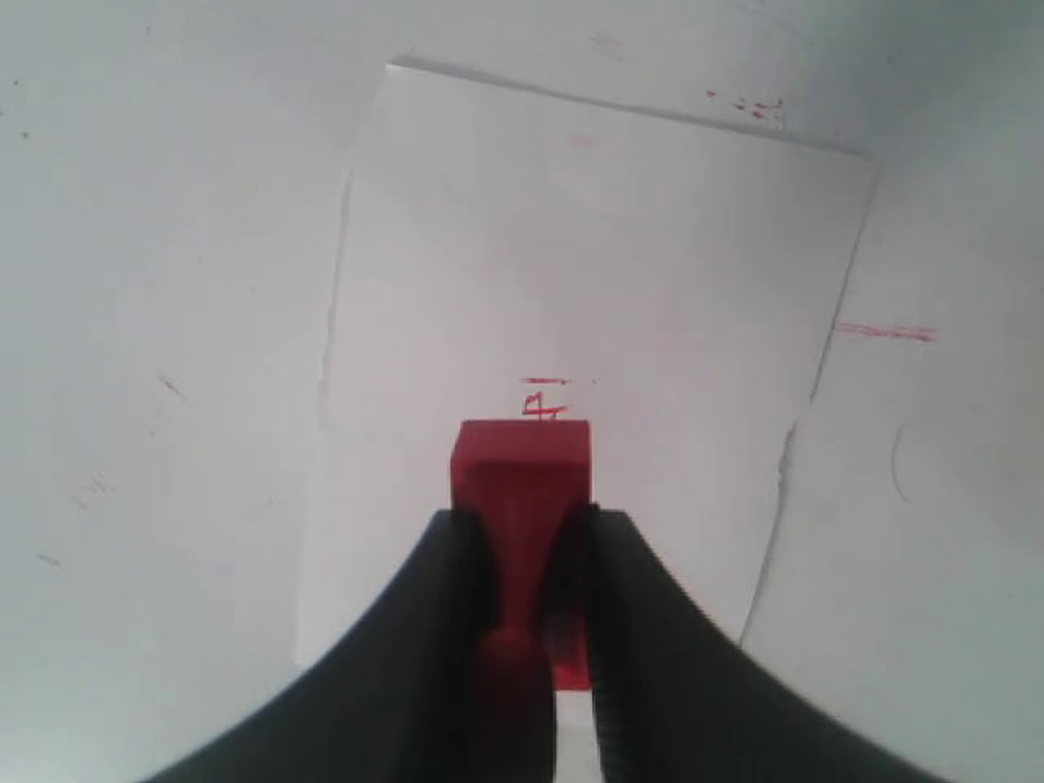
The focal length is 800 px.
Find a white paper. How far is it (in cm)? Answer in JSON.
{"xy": [650, 261], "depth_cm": 17.2}
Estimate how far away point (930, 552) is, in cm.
17.9
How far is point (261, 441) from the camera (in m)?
0.193
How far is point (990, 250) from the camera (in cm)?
16.4
